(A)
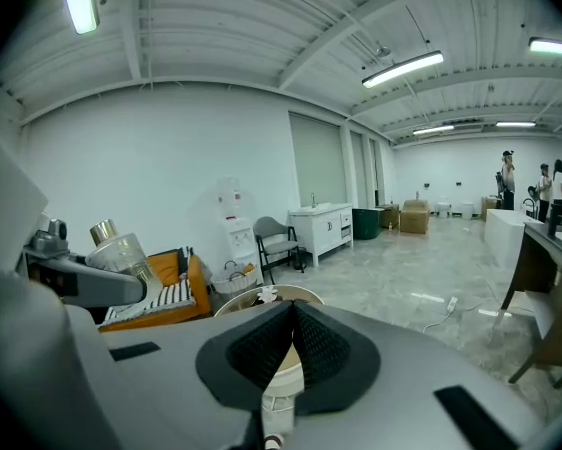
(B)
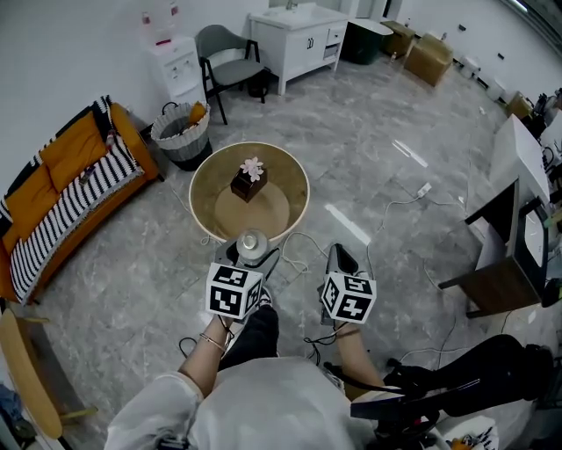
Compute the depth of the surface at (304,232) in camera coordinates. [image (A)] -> 2.13 meters
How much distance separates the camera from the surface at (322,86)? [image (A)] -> 2.01 meters
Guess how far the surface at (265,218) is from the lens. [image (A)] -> 2.10 meters
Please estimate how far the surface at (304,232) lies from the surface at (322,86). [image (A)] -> 2.55 meters
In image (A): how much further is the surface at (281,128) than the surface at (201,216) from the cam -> 0.42 meters
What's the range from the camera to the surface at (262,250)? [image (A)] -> 1.75 meters
